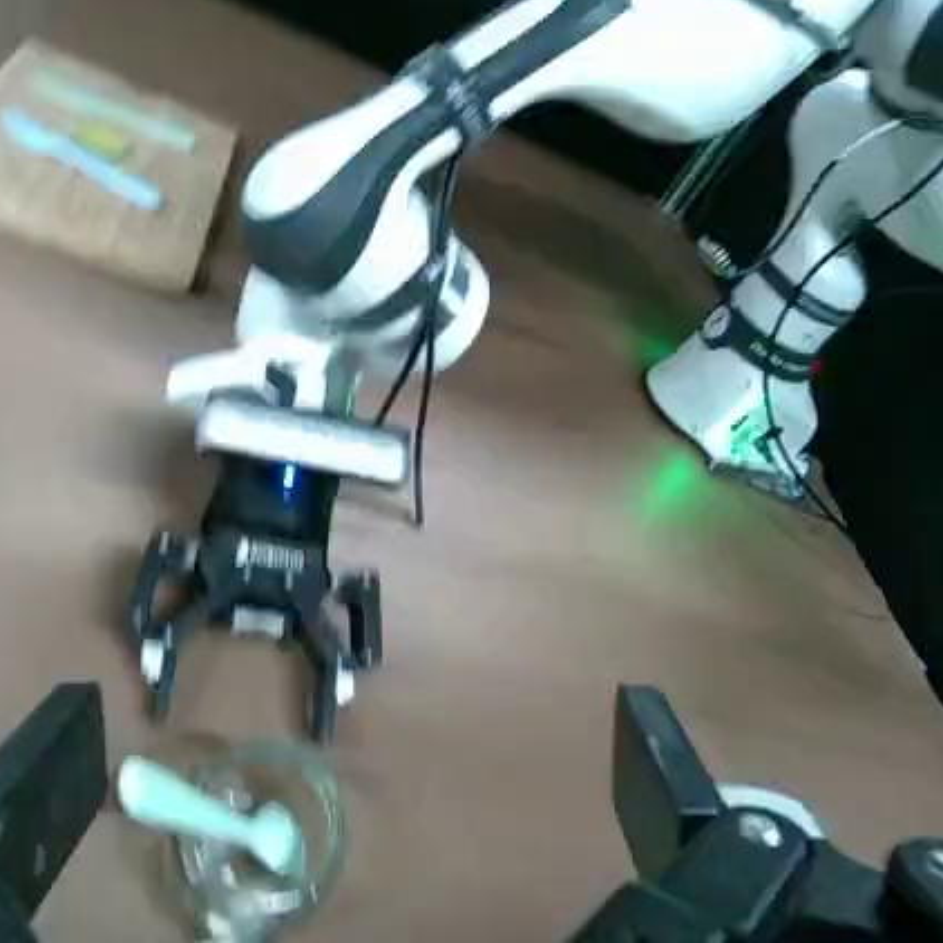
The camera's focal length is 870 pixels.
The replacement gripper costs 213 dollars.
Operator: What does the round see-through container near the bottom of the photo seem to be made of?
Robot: It seems to be made of clear glass or plastic.
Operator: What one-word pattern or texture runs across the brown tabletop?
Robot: Woodgrain
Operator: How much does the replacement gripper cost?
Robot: 213 dollars
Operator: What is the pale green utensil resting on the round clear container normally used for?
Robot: It looks like a spoon, which is normally used for scooping, stirring or eating food.
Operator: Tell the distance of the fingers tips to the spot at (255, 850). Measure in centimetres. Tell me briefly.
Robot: 29.7 centimeters away.
